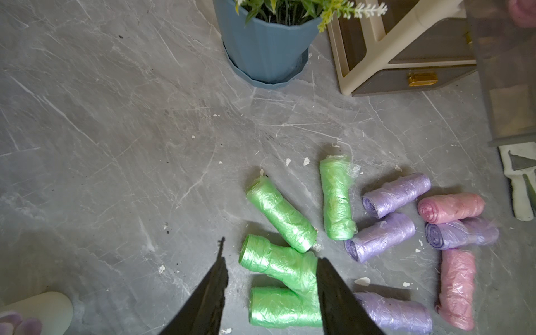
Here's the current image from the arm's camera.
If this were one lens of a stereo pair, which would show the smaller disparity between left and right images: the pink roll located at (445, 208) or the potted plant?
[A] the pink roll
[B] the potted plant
A
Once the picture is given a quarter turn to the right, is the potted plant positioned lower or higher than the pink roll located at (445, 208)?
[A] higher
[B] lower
A
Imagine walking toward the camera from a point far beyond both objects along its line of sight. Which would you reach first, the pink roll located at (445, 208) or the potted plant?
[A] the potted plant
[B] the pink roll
B
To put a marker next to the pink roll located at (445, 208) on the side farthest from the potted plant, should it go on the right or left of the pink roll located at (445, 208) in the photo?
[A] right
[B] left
A
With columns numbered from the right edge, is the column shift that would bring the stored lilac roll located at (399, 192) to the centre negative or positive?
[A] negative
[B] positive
B
